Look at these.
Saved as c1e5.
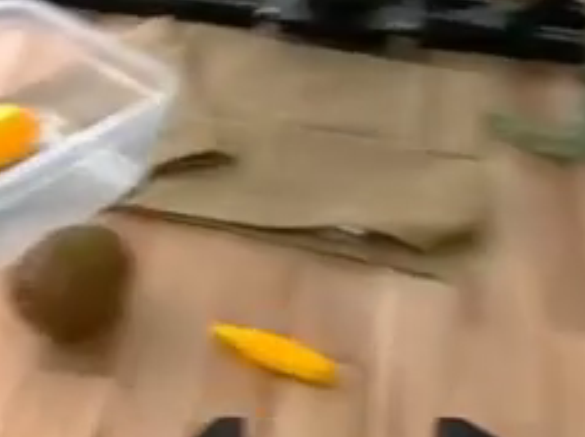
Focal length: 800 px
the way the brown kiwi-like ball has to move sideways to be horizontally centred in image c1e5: right.
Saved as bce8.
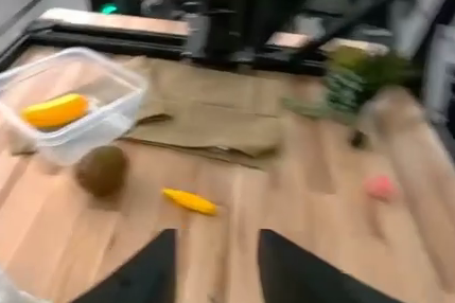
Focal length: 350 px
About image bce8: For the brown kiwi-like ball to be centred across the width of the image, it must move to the right.
